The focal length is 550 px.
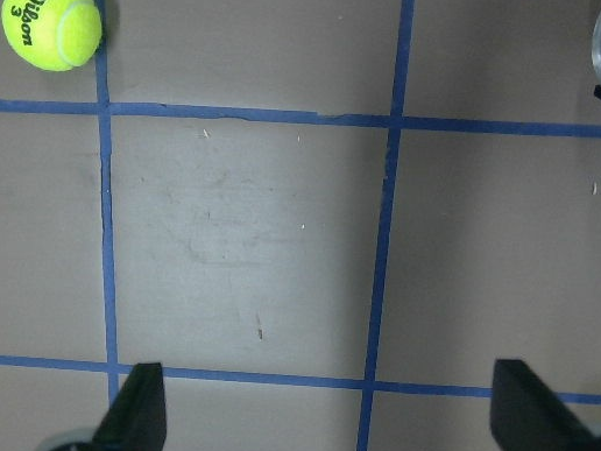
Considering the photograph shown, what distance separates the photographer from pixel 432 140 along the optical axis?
445mm

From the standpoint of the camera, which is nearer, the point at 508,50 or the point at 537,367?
the point at 508,50

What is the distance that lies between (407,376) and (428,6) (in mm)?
315

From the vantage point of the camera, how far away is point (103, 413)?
514mm

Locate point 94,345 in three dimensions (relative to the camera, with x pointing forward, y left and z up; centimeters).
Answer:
(49.7, 19.0, -11.1)

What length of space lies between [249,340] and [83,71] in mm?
268

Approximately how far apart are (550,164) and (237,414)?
35.4 cm

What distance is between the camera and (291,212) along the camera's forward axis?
0.463 m

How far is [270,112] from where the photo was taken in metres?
0.443

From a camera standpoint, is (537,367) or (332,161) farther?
(537,367)

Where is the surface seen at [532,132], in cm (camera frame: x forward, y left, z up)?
(44.2, -18.6, 7.4)

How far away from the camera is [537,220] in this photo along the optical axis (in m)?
0.460

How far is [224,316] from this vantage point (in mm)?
487

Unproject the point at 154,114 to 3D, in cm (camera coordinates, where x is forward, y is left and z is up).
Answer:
(44.5, 12.0, 9.0)

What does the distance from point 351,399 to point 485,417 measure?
0.126m

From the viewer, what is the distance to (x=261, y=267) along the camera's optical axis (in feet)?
1.559

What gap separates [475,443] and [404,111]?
1.038 feet

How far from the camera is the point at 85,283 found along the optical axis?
48.2cm

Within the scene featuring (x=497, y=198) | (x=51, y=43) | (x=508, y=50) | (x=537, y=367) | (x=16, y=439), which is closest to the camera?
(x=51, y=43)

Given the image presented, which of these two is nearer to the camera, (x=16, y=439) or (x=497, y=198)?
(x=497, y=198)

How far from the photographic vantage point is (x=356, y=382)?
500 millimetres

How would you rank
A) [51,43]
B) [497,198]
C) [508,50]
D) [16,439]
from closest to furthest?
[51,43], [508,50], [497,198], [16,439]

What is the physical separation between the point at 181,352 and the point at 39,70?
0.883 feet
